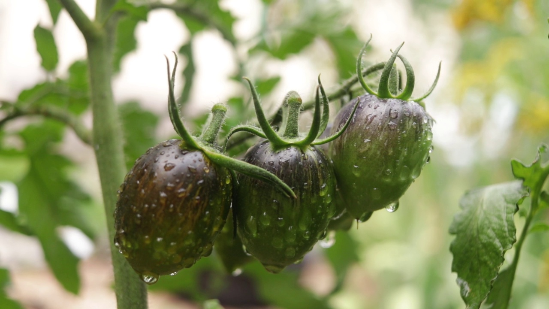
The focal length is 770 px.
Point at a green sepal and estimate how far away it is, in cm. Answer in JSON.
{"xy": [175, 111], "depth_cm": 20.5}
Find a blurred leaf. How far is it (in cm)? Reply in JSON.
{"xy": [51, 199], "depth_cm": 36.0}
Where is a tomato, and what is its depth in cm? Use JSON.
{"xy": [178, 198], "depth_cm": 20.8}
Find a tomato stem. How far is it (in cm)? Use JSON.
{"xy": [292, 115], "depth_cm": 22.5}
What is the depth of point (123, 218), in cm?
21.3
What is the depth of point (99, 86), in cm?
27.0
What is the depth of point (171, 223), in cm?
20.9
